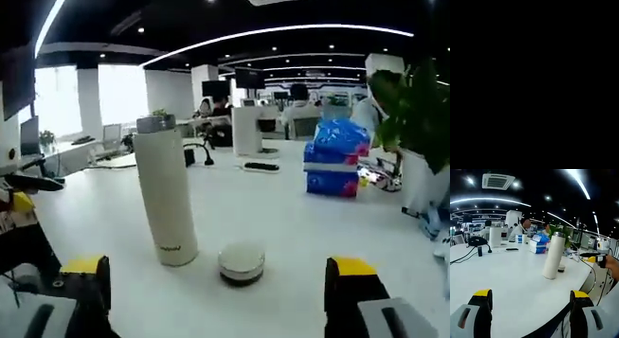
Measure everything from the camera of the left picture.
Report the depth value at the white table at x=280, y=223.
Its depth is about 35.9 centimetres.
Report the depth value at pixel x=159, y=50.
Its depth is about 448.4 centimetres.
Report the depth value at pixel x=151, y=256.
Its depth is about 28.4 centimetres.
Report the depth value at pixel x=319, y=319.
Its depth is about 15.6 centimetres.
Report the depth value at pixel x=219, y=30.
Its depth is about 390.5 centimetres.
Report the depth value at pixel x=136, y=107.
Its depth is about 532.0 centimetres.
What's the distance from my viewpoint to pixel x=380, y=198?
39.3 centimetres or so.
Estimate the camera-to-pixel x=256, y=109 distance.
Somewhere near 79.2 centimetres.
